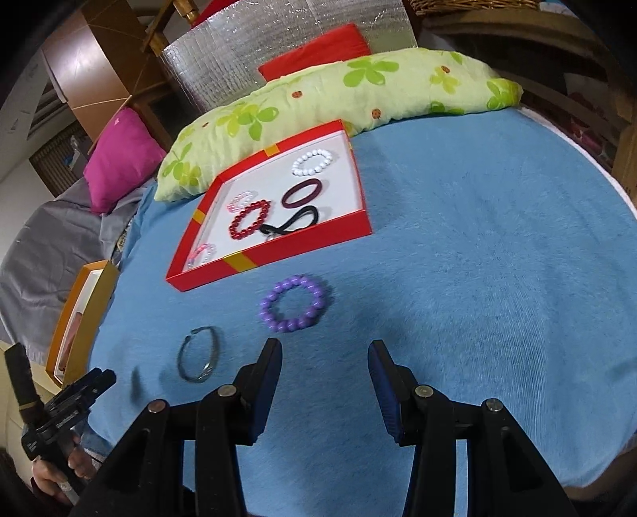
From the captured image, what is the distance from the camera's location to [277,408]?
163 mm

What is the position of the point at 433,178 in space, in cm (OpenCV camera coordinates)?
(12.6, -11.6, 24.1)

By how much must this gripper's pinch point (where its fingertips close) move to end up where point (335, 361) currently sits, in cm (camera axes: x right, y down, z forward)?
(0.8, 2.2, 3.9)

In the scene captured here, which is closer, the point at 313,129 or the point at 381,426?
the point at 381,426

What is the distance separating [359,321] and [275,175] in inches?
11.50

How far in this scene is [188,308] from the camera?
27.2cm

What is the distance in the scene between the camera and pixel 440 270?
6.94 inches

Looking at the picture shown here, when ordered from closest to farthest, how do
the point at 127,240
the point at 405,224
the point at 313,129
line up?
the point at 405,224, the point at 313,129, the point at 127,240

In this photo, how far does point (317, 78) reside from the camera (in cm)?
33.3

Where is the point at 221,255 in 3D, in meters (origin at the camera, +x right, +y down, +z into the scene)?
(-0.132, -0.032, 0.298)

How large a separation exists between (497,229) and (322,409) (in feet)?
0.680

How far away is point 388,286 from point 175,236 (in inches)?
16.97

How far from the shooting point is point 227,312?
0.781 ft

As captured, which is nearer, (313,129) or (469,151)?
(469,151)

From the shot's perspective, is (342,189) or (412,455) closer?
(412,455)

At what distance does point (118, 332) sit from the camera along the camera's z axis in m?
0.330

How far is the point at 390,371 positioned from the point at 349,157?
30.4 centimetres

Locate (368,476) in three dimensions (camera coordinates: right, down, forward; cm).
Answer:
(2.9, 12.5, 11.7)

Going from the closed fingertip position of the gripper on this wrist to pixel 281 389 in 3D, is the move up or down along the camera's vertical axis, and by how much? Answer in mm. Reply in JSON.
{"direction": "down", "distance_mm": 46}

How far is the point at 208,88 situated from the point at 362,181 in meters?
1.017

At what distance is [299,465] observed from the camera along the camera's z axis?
0.442 ft

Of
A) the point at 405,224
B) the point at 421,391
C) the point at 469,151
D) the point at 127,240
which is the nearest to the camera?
the point at 421,391

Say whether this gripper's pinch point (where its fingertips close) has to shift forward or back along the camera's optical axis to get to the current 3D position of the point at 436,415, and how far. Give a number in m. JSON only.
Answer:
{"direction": "back", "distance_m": 0.066}

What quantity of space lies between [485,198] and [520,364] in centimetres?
16.6

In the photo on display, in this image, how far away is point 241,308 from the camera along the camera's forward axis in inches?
9.22

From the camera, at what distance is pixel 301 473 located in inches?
5.15

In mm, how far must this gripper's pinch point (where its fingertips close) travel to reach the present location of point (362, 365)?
46
